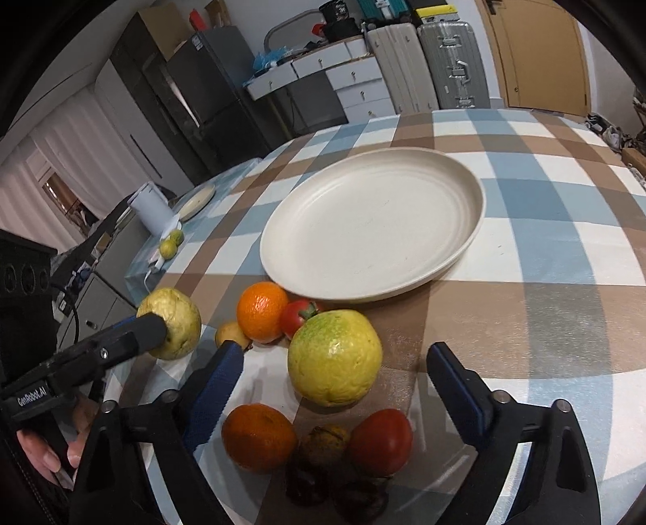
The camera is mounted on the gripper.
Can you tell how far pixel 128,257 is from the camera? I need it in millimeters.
Around 905 millimeters.

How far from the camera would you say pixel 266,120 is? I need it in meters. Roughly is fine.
Around 1.70 meters.

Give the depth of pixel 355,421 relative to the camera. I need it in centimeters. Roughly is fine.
I'd estimate 12 centimeters.

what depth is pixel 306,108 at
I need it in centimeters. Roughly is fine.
I'd say 184 centimeters.

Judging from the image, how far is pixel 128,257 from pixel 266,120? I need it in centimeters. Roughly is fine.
About 153 centimeters.

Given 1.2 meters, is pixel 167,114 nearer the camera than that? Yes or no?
no

